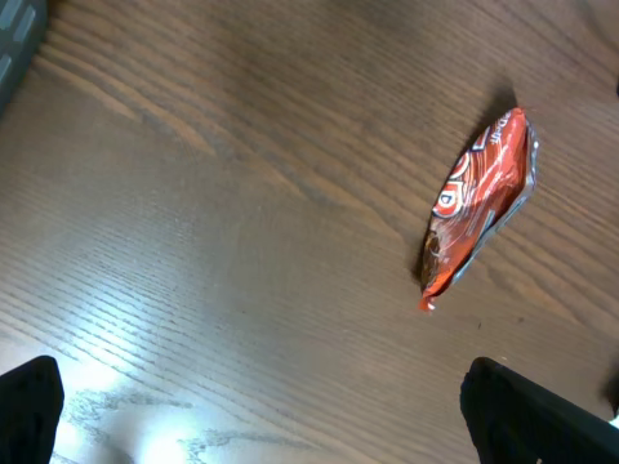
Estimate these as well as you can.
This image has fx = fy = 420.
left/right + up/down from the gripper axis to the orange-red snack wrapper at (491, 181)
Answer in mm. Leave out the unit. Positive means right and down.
[173, 30]
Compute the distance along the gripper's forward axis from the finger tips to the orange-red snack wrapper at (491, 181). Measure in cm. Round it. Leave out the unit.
23
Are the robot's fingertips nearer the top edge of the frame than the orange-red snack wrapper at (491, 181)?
no
